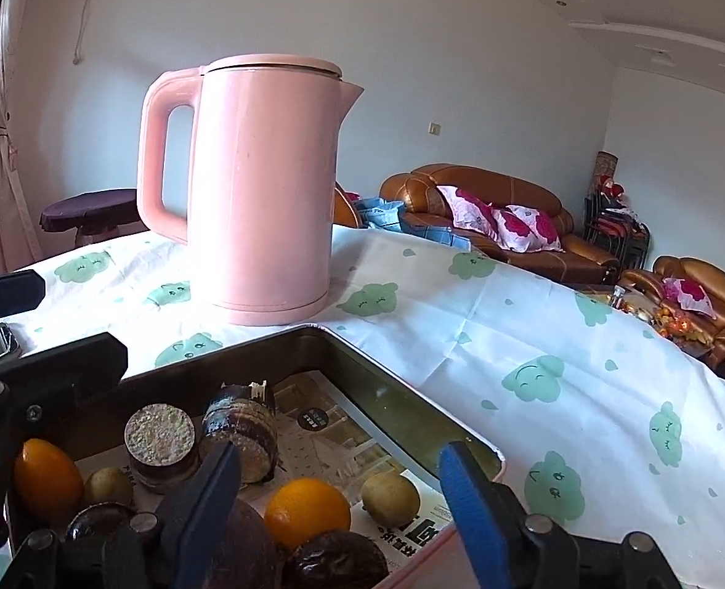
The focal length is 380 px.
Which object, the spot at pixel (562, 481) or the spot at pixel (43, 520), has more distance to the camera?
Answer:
The spot at pixel (562, 481)
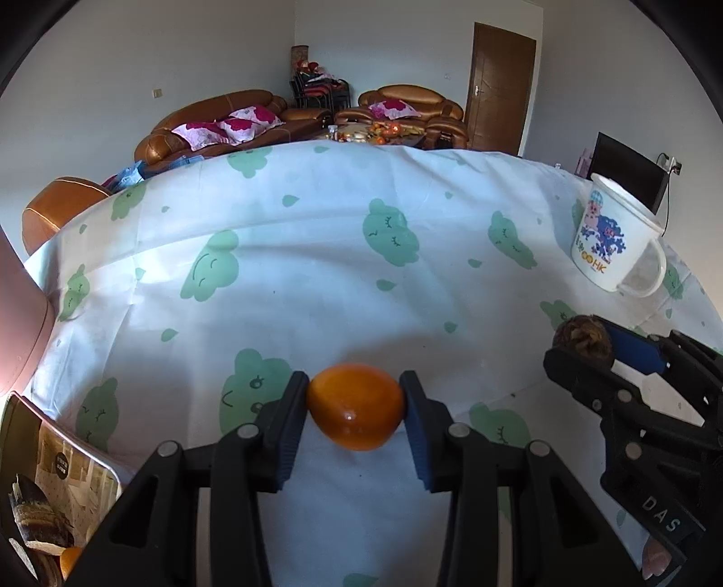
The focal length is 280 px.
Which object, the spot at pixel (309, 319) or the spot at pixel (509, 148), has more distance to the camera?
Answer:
The spot at pixel (509, 148)
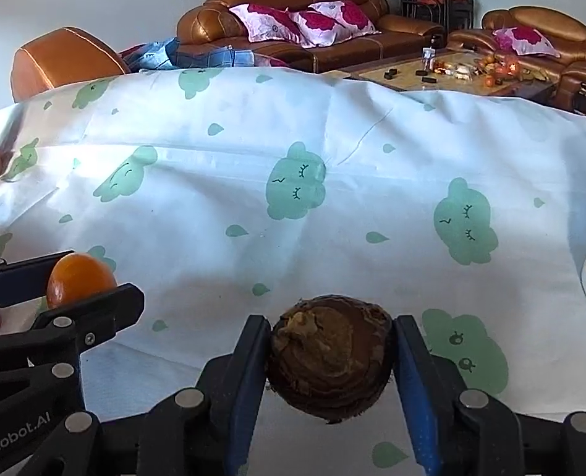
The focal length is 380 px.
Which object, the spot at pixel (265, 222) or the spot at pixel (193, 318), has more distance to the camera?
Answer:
The spot at pixel (265, 222)
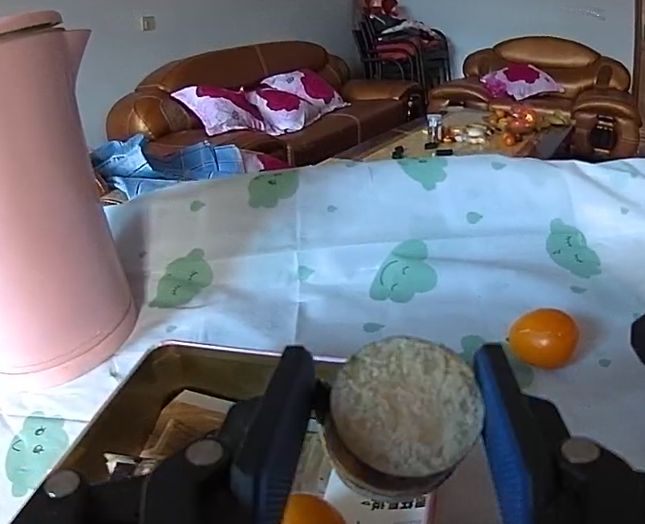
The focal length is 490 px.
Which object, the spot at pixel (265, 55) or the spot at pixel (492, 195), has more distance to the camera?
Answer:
The spot at pixel (265, 55)
